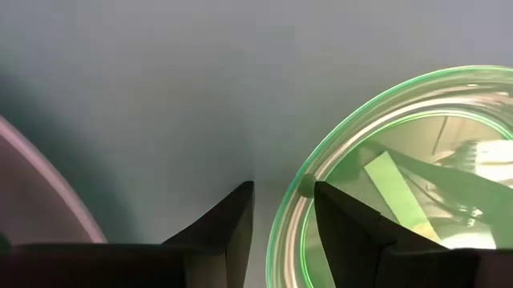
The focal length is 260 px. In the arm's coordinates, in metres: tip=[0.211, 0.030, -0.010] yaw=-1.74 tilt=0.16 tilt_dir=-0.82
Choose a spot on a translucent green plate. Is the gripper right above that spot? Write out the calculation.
Translucent green plate: pixel (401, 176)
Going straight down, the gripper lands at: (279, 185)
Error right in the picture: about 0.059 m
Error up in the picture: about 0.001 m
Picture right, in the arm's axes = (cos(yaw), sin(yaw)) = (cos(-1.74), sin(-1.74)) = (-0.168, -0.986)
Picture up, in the arm's axes = (-sin(yaw), cos(yaw)) = (0.986, -0.168)
Move = error right * picture right + error up * picture up = 0.059 * (-0.168, -0.986) + 0.001 * (0.986, -0.168) = (-0.009, -0.058) m
New position = tip + move = (0.211, 0.030) + (-0.009, -0.058) = (0.202, -0.028) m
Length of the move = sqrt((-0.009)^2 + (-0.058)^2) = 0.059 m
Lined up (within 0.02 m)? 0.059 >= 0.02, so no
